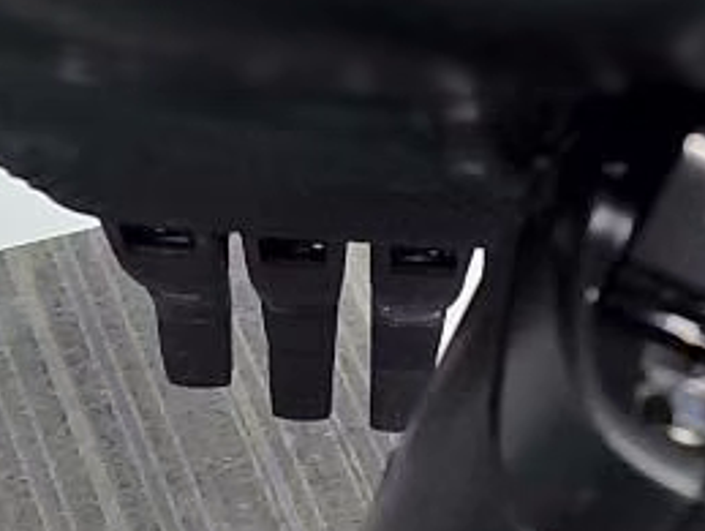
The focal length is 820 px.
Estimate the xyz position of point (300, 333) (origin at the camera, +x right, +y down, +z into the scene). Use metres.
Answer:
(-0.010, 0.013, 0.156)

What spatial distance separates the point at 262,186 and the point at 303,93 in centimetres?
1.9

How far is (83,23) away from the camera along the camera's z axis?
50 mm

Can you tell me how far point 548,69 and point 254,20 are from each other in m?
0.02

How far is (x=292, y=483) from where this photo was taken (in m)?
0.62

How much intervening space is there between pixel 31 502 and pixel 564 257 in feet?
2.02

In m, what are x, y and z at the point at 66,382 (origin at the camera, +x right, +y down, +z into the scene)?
(-0.217, 0.090, 0.640)

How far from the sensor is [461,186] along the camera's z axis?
6.2 centimetres

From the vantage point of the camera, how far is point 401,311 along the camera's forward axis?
0.433ft

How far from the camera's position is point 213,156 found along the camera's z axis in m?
0.06

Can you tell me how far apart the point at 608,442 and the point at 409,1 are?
0.095 ft

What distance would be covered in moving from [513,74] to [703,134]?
0.01 metres

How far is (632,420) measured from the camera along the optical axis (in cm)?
5.2

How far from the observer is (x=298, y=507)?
0.61m

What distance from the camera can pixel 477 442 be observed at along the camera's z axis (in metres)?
0.06

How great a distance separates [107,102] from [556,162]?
0.096 ft

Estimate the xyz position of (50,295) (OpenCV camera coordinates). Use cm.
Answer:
(-23.5, 2.7, 67.3)

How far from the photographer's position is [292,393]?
17.8 centimetres
